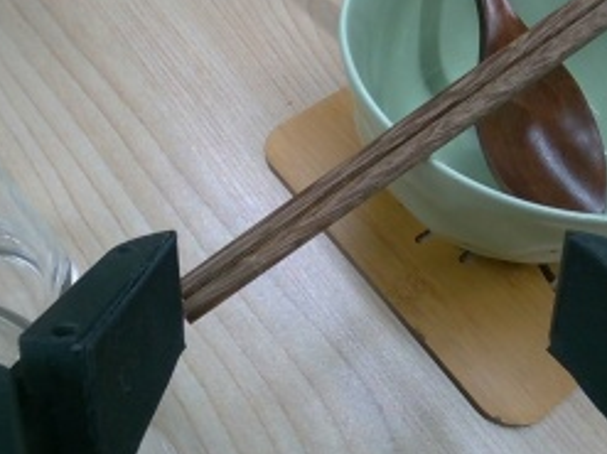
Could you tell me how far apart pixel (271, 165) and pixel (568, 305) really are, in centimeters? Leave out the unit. 13.6
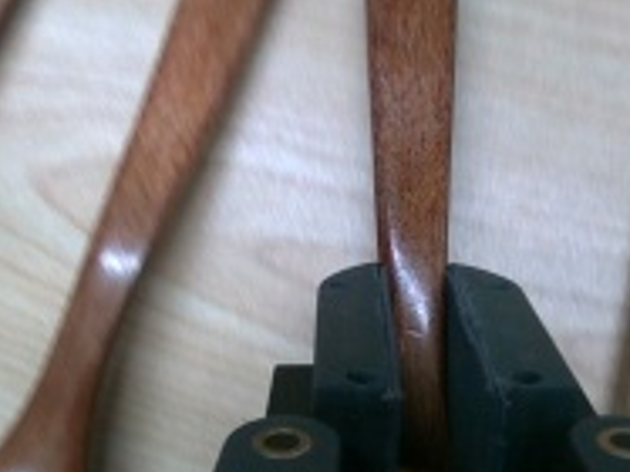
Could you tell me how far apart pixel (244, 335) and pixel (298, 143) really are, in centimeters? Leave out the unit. 3.3
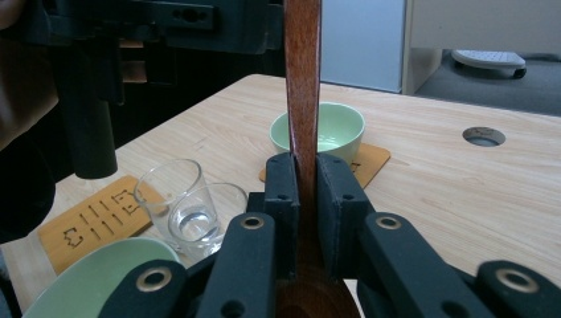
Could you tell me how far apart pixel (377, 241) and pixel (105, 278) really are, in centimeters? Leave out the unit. 26.4
